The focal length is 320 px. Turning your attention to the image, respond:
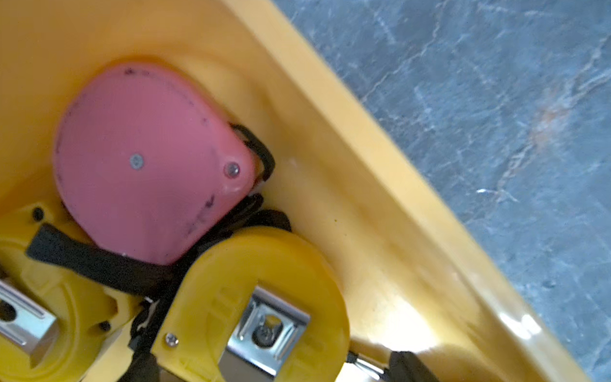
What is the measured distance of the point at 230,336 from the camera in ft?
0.31

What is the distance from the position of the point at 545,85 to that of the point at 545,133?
15 millimetres

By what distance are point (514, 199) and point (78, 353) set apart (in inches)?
6.14

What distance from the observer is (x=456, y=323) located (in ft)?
0.41

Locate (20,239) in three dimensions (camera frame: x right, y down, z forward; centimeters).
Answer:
(-8.9, 1.4, 9.1)

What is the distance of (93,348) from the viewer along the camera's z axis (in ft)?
0.33

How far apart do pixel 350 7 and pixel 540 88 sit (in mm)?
69

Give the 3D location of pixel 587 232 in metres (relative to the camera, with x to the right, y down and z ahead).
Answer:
(0.098, 0.014, 0.126)

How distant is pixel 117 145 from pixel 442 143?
0.11 m

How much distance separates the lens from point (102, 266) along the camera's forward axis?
0.304 feet

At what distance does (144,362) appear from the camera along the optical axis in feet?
0.28

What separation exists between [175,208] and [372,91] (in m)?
0.08

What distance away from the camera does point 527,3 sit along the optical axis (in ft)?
0.38

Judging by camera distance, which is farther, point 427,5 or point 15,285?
point 427,5

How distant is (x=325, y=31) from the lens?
11.6 centimetres

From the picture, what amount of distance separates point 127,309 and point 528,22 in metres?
0.16

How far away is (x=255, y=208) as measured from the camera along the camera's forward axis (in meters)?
0.11

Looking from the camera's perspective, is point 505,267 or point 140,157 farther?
point 505,267

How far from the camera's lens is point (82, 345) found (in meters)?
0.10

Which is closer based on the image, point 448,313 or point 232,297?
point 232,297

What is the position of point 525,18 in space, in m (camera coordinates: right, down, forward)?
(0.072, -0.054, 0.117)
